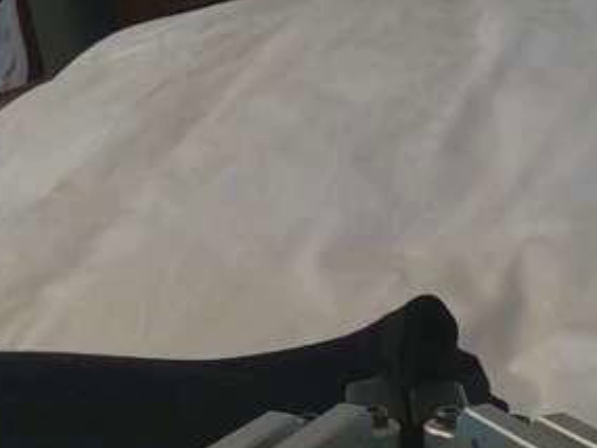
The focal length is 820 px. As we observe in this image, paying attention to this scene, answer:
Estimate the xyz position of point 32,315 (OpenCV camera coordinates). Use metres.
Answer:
(-0.163, 0.056, 0.521)

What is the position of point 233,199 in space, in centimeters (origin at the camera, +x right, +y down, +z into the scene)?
(-4.5, -1.7, 58.2)

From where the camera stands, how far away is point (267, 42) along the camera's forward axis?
1078 mm

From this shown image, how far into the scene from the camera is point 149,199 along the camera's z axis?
63.5cm

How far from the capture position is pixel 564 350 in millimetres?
333

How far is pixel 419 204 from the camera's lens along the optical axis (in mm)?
497

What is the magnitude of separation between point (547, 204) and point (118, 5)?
292.2cm

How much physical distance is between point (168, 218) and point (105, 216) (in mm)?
67

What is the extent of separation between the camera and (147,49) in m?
1.328

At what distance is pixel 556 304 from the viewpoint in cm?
36.7

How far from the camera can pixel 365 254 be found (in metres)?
0.469

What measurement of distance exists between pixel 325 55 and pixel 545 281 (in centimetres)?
56.5

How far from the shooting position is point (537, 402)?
1.033 ft

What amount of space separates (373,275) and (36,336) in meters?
0.205

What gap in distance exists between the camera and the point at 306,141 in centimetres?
64.7

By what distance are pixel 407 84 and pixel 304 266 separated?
0.925 ft

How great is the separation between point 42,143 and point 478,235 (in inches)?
24.33

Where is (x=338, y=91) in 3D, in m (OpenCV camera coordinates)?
(0.037, -0.122, 0.747)
